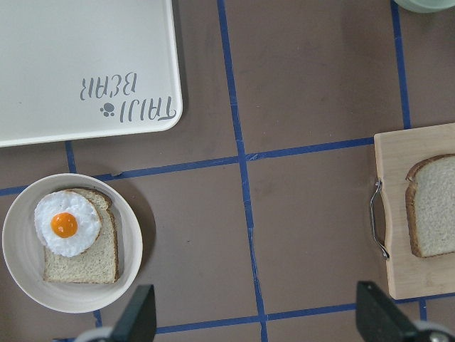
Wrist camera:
Query: fingertips to the egg-topped slice at (67, 219) under 0.18 metres? (Y/N)
Result: N
Query: Please give the horizontal and the vertical move that line up the jaws with the bread at (430, 192).
Result: right by 0.260 metres, up by 0.003 metres
Query: How should I move, left or right, to get my gripper in line with the plate at (23, 249)?
Result: left
Query: After going 0.2 metres forward, am I still short of the plate at (23, 249)? (Y/N)
Result: Y
Query: How far ahead of the fingertips, along the gripper's axis, is the bread at (430, 192)?
Result: about 0.285 metres
